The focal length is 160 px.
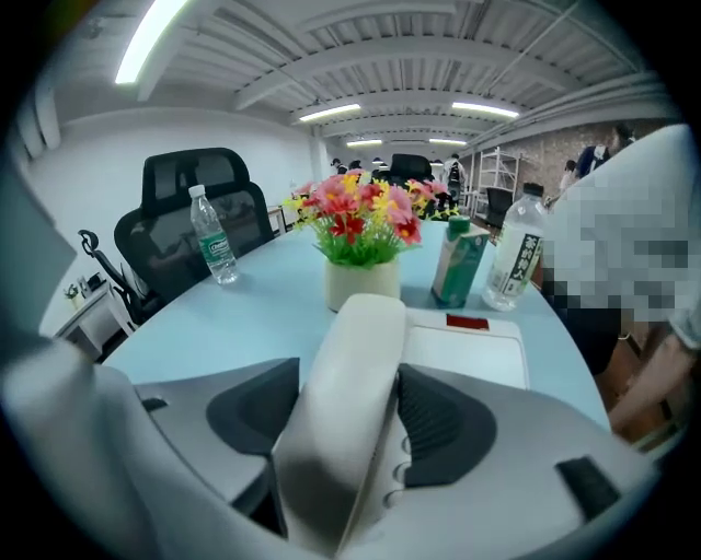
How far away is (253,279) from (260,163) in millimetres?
3246

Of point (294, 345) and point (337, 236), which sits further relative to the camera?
point (294, 345)

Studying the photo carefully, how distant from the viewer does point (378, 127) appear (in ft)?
10.773

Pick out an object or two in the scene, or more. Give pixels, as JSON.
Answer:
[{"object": "white ribbed ceiling", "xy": [415, 54]}]

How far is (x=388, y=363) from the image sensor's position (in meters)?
0.085

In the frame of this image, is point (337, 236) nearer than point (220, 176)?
Yes

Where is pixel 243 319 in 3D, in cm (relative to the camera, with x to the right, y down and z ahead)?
(-17.6, 6.7, 24.3)

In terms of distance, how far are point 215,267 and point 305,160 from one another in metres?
4.306

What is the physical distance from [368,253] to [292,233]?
0.562 meters

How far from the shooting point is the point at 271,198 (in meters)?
2.796

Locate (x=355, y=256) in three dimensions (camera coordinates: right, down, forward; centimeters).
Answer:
(0.6, -2.7, 19.1)

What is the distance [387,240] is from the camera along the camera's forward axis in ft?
0.566

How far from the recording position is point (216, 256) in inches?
11.89

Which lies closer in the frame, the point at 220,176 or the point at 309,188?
the point at 309,188

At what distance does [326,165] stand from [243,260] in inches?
177.67

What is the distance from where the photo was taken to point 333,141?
4065 millimetres

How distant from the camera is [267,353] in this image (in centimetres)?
18.9

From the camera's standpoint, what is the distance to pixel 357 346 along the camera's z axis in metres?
0.091
